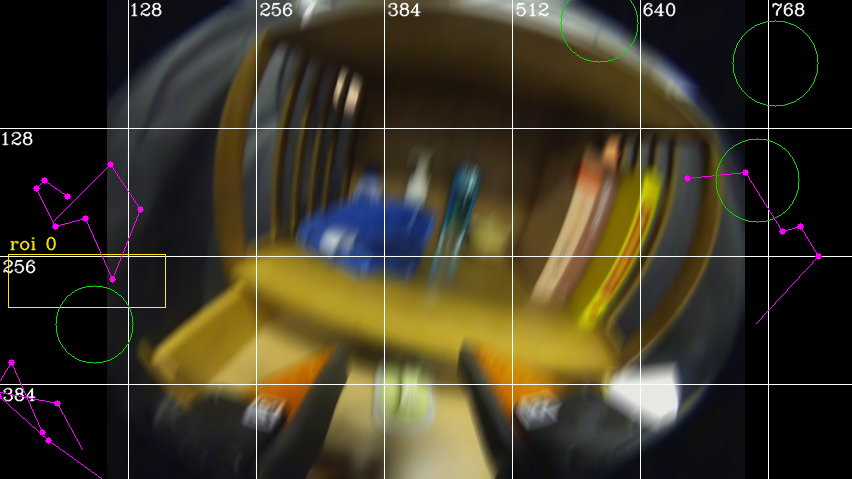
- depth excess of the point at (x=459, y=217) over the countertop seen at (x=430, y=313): 21 centimetres.
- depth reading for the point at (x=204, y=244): 62 centimetres.
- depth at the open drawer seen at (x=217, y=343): 19 centimetres.
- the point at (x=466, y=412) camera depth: 23 centimetres.
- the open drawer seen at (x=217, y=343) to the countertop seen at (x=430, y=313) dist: 29 centimetres.
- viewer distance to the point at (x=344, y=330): 23 centimetres.
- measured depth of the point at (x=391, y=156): 51 centimetres.
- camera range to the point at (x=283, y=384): 8 centimetres.
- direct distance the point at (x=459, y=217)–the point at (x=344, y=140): 31 centimetres.
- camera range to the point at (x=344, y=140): 46 centimetres.
